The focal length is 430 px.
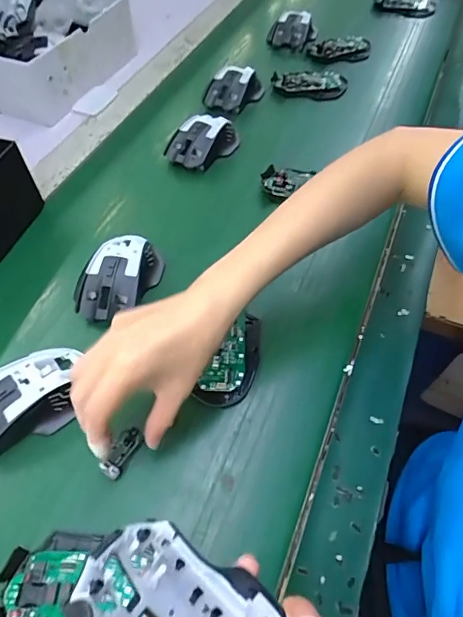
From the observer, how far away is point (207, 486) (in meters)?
0.342

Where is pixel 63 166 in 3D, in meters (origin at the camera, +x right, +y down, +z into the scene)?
(-0.223, -0.189, 0.577)

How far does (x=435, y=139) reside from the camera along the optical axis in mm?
353

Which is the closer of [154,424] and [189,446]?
[154,424]

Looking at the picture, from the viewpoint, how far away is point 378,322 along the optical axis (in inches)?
16.73

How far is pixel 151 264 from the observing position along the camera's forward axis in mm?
457

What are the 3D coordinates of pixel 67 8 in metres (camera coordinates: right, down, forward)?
(-0.255, -0.469, 0.678)

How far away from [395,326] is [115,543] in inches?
12.60

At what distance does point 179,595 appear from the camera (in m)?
0.219

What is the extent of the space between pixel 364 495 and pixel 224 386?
0.141 metres

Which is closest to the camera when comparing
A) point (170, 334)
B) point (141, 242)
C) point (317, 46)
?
point (170, 334)

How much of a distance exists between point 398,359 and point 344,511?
0.484 feet

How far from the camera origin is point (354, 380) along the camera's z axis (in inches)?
15.46

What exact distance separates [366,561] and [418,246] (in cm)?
30.9

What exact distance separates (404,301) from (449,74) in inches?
17.44

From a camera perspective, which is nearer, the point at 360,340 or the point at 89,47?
the point at 360,340

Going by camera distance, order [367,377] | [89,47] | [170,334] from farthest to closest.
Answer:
[89,47]
[367,377]
[170,334]

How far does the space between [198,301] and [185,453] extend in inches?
5.14

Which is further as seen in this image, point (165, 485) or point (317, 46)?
point (317, 46)

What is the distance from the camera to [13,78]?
582 mm

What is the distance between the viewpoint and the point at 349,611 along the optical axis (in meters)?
0.298

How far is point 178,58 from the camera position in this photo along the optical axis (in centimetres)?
72.0

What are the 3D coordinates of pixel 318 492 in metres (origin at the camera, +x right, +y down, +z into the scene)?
(0.068, 0.143, 0.339)
